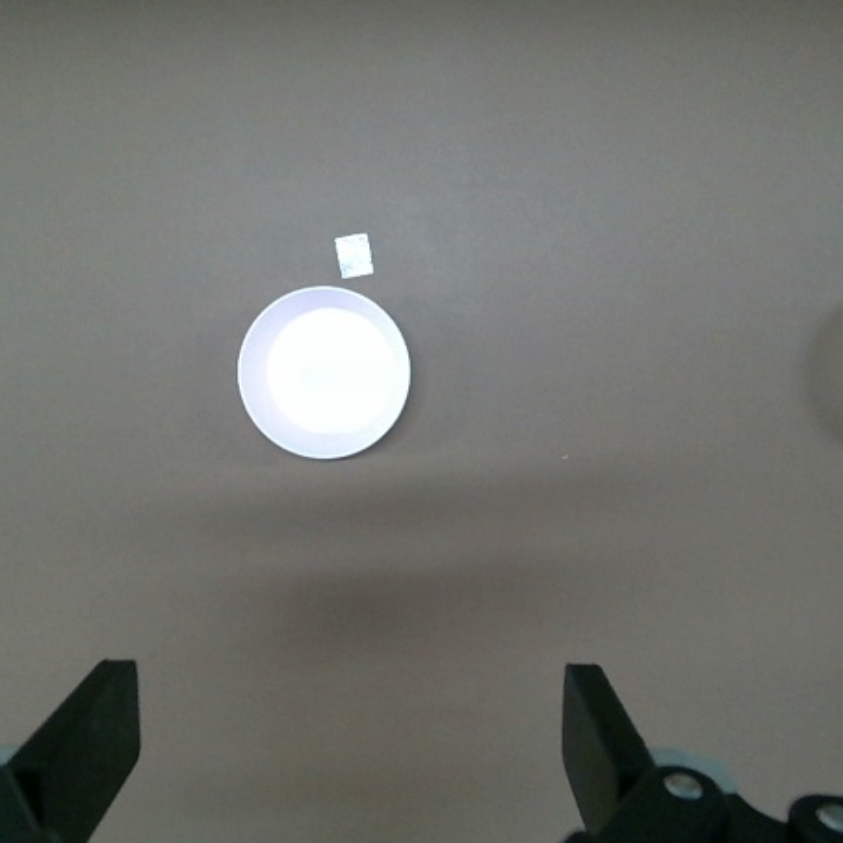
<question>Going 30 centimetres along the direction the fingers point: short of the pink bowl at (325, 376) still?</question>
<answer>yes</answer>
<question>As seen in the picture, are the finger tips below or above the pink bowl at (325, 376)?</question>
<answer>below</answer>
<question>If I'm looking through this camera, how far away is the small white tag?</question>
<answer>53.6 centimetres</answer>
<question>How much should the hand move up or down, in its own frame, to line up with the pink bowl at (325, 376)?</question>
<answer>up: 5.1 centimetres</answer>
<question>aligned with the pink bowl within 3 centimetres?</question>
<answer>no</answer>
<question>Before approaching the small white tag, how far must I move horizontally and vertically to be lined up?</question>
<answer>left: 2.6 centimetres / up: 14.1 centimetres</answer>
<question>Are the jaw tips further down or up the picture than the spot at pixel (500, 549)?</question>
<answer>down</answer>
